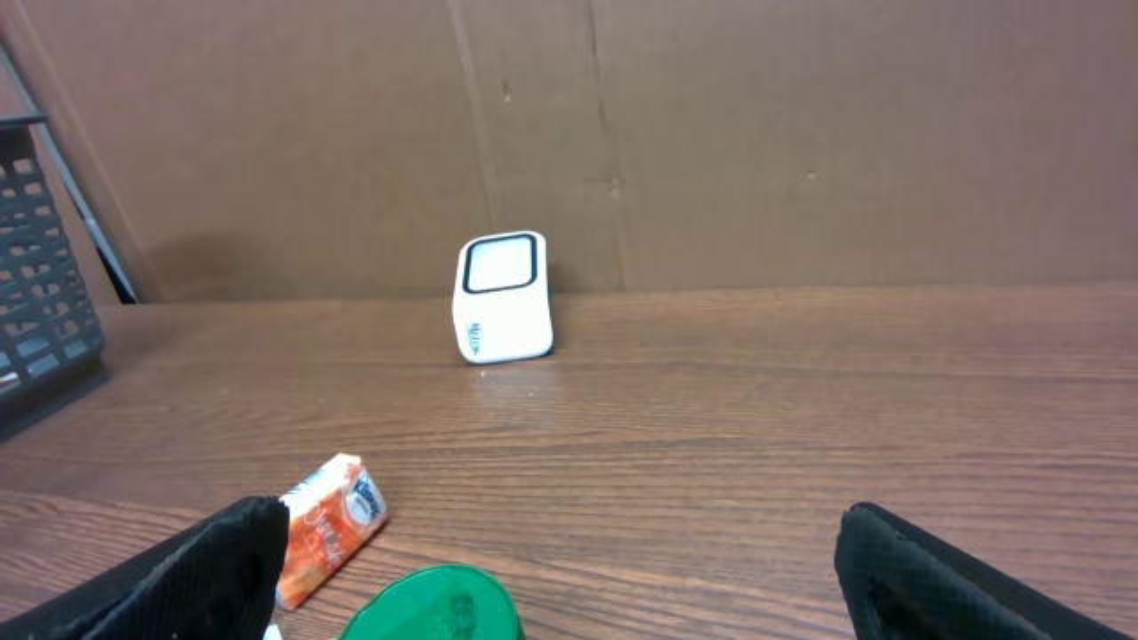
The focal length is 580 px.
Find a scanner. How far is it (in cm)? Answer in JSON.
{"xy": [502, 296], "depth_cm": 52.7}
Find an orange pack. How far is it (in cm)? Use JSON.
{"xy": [322, 527], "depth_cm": 32.8}
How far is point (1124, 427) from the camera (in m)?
0.347
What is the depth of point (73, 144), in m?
0.841
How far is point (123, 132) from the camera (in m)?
0.800
